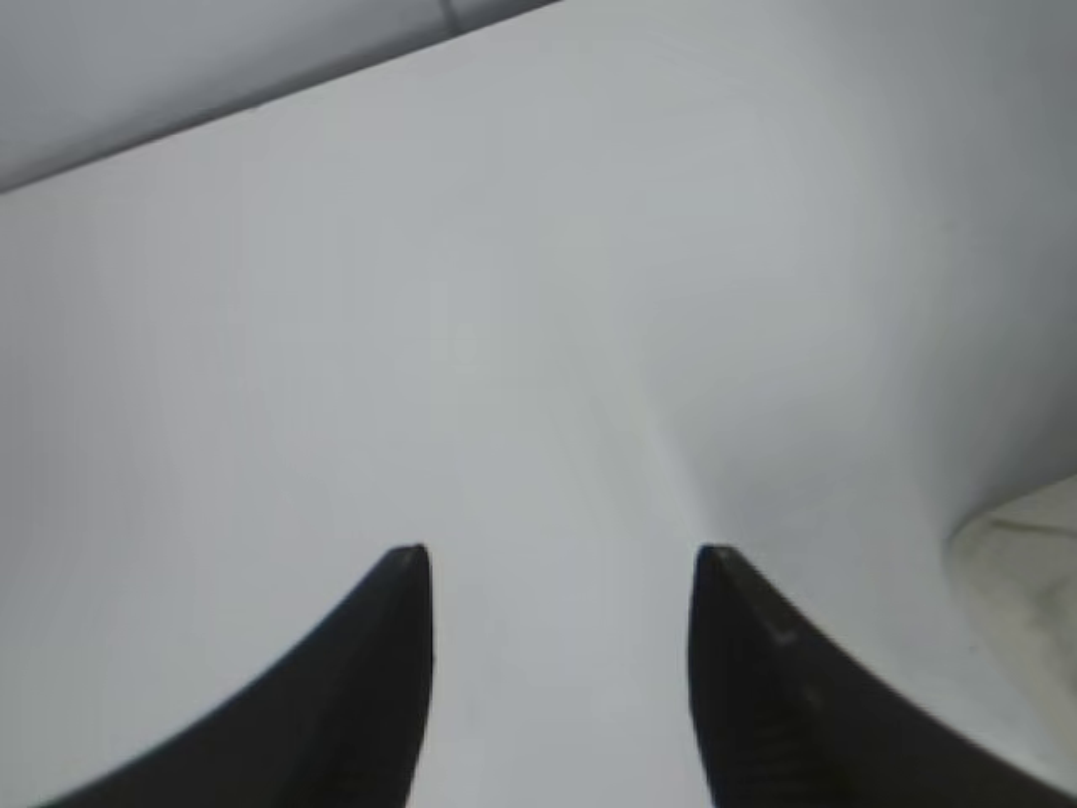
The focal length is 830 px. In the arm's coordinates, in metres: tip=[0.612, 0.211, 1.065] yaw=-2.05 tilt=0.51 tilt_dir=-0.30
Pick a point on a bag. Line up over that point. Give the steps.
Bag: pixel (1025, 556)
Where the gripper would land: (606, 529)
Gap right in the picture ≈ 0.192 m
Gap up in the picture ≈ -0.010 m
Picture right, in the arm's axes = (cos(yaw), sin(yaw)) = (cos(-2.05), sin(-2.05)) = (-0.461, -0.887)
Picture up, in the arm's axes = (-sin(yaw), cos(yaw)) = (0.887, -0.461)
Move = gap right · picture right + gap up · picture up = 0.192 · (-0.461, -0.887) + (-0.010) · (0.887, -0.461) = (-0.097, -0.166) m
Target = tip + move = (0.612, 0.211) + (-0.097, -0.166) = (0.515, 0.045) m
Length of the move = √((-0.097)² + (-0.166)²) = 0.192 m
Lined up to begin with (within 0.02 m)? 0.192 ≥ 0.02, so no
